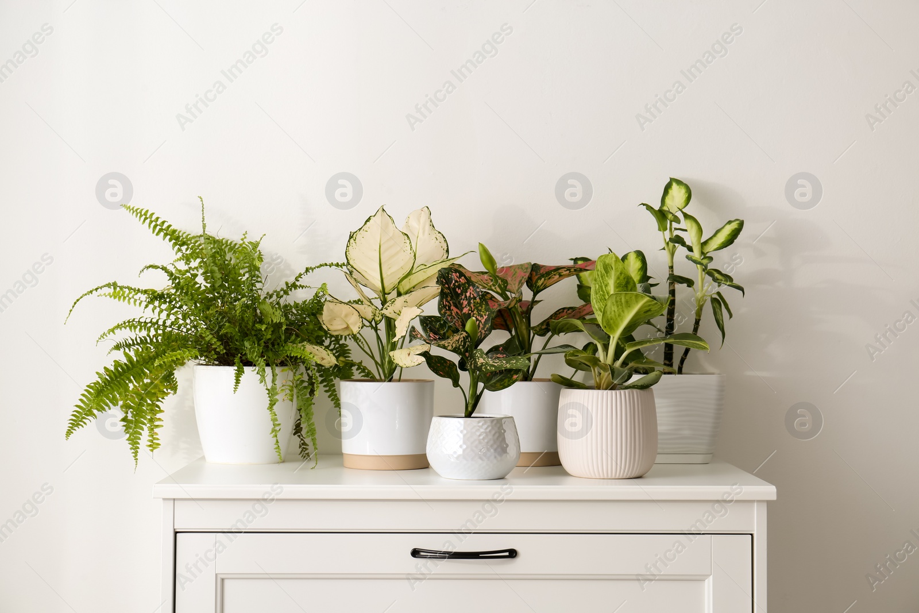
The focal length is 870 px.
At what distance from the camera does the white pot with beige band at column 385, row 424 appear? 1.20 m
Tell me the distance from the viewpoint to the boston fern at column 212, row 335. 1.21 m
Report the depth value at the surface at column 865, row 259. 1.38 m
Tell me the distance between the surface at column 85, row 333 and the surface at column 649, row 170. 0.93 m
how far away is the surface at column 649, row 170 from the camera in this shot 1.39 m
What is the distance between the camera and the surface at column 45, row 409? 1.37 m
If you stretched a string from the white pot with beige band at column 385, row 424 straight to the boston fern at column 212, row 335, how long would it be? 0.27 m
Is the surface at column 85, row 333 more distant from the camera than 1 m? yes
